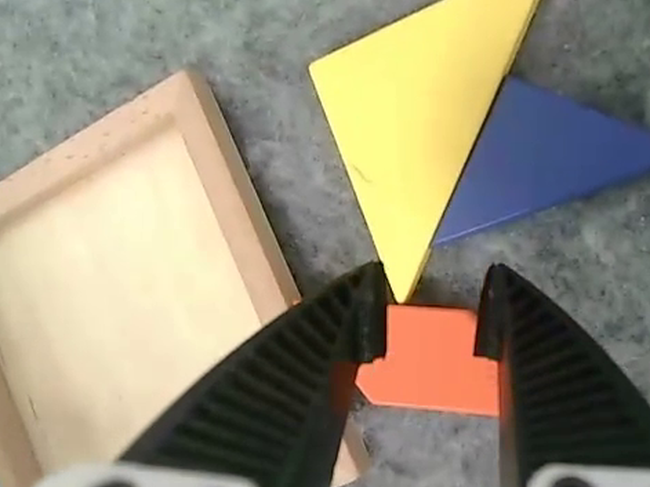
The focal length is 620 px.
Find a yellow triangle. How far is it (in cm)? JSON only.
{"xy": [406, 94], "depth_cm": 16.2}
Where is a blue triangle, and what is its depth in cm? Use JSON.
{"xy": [547, 151], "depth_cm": 15.1}
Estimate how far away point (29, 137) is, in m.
0.207
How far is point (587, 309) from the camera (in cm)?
15.9
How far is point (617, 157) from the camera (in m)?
0.146
